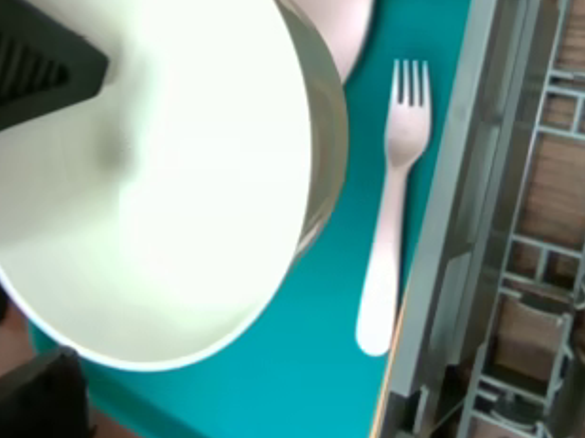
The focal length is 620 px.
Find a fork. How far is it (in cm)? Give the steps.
Location: (409, 114)
Edges: (375, 356), (417, 63)
Apparent size = √((417 - 375)² + (356 - 63)²) = 296 px
Actual size ≈ 15.7 cm
Depth = focal length · actual size / apparent size = 620 · 15.7 / 296 = 32.9 cm
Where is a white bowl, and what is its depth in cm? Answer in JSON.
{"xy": [154, 196], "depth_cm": 21.0}
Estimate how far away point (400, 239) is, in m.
0.324
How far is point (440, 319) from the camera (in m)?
0.236
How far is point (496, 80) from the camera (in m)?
0.232
